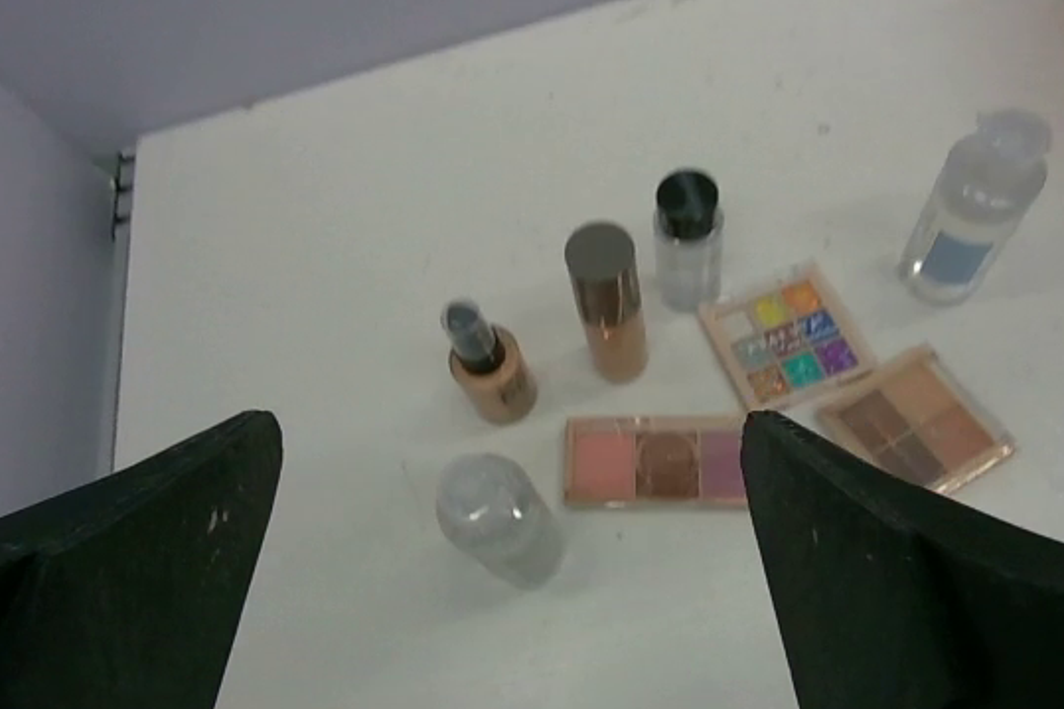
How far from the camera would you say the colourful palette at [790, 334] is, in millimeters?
412 millimeters

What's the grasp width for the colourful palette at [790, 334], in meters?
0.073 meters

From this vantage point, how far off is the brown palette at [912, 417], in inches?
15.0 inches

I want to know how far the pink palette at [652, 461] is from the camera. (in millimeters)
394 millimeters

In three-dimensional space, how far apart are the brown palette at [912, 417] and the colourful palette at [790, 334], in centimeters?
7.3 centimeters

